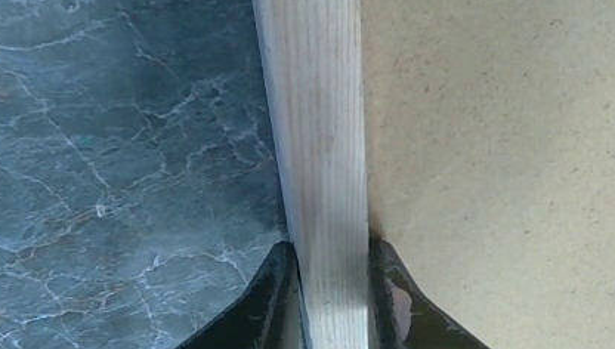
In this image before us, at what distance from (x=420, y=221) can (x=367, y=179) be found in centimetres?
2.0

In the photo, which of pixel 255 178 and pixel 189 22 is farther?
pixel 255 178

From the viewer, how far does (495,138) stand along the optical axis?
0.139 meters

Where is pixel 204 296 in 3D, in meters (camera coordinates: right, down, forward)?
(-0.026, 0.031, 0.163)

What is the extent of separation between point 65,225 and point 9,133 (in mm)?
25

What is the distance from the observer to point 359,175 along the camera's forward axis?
0.134 meters

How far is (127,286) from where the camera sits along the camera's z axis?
0.511ft

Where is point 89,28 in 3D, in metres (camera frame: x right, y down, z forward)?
(-0.038, -0.025, 0.113)

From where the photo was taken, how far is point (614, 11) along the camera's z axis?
0.123 meters

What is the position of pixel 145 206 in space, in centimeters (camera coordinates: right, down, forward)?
(-3.5, 0.7, 14.1)

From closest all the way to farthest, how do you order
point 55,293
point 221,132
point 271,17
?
point 271,17
point 221,132
point 55,293

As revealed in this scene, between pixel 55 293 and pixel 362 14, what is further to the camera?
pixel 55 293

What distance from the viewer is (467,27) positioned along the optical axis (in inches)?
4.76

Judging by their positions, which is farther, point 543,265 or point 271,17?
point 543,265

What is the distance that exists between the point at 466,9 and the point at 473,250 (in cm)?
6.8

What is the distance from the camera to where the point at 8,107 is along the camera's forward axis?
12.0cm

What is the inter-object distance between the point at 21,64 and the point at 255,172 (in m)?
0.050

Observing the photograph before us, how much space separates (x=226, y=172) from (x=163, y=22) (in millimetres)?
37

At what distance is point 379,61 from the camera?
12.3 centimetres

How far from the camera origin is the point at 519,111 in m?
0.136

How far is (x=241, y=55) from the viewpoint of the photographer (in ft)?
0.398

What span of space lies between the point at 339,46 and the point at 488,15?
3.0 cm

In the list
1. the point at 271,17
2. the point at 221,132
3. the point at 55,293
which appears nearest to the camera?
the point at 271,17
